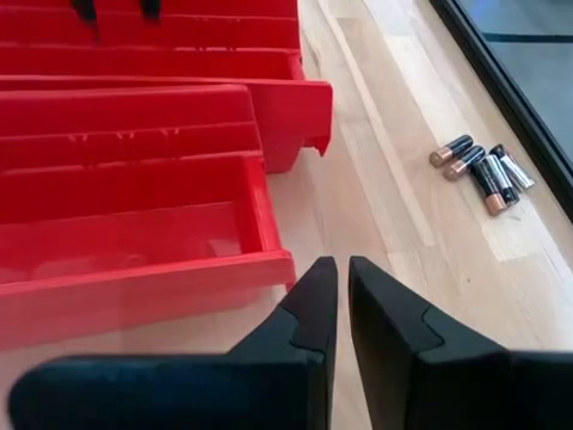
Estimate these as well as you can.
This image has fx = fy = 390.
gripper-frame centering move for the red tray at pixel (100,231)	14.6 cm left; 4.6 cm down
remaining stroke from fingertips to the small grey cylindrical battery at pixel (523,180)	24.4 cm
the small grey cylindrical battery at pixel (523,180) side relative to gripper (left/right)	right
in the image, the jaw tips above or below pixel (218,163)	below
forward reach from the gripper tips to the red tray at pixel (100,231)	13.9 cm
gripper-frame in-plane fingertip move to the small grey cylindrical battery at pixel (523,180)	18.7 cm right; 4.2 cm down
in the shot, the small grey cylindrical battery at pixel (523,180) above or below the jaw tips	above
